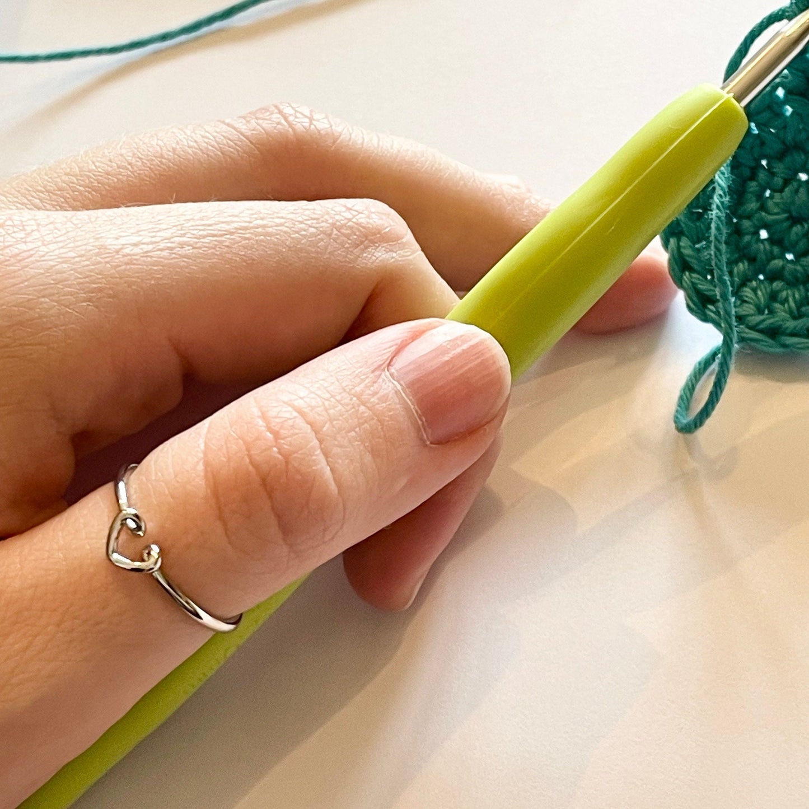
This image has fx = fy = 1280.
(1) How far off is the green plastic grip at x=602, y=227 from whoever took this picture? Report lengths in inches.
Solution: 5.8 inches.
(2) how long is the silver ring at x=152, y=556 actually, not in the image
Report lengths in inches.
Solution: 0.7 inches.
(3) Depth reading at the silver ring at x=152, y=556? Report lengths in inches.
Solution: 5.3 inches.
